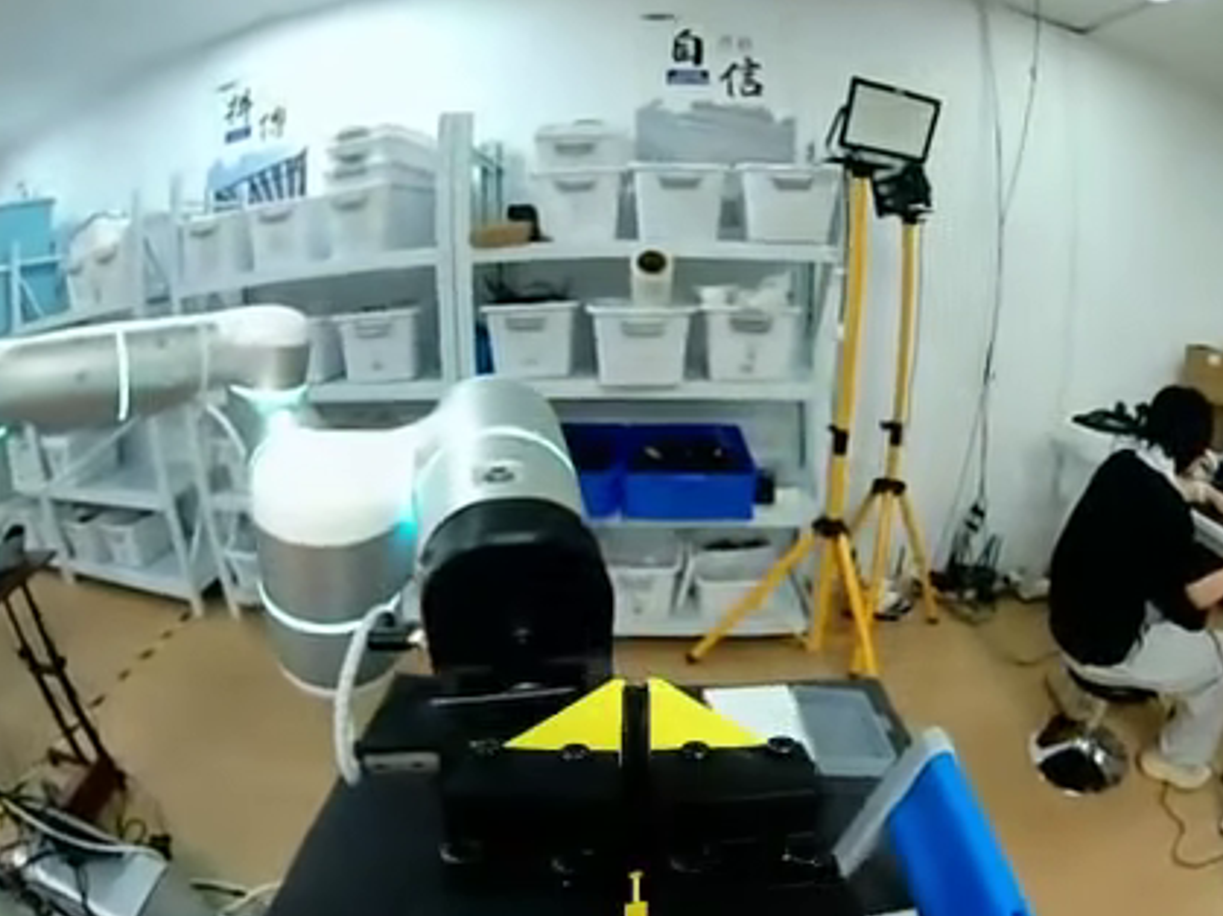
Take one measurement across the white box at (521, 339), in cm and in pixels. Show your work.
Physical size ≈ 25.2 cm
Edges: (491, 339), (573, 339)
Apparent size = 573 - 491 = 82 px
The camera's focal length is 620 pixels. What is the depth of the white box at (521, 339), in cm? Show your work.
Depth = focal length × physical size / apparent size = 620 × 25.2 / 82 = 190.5 cm
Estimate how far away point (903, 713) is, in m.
1.76
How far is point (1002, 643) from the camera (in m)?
2.05
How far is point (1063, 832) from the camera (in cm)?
114.7
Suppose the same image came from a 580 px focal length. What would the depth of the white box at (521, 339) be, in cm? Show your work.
Depth = focal length × physical size / apparent size = 580 × 25.2 / 82 = 178.2 cm
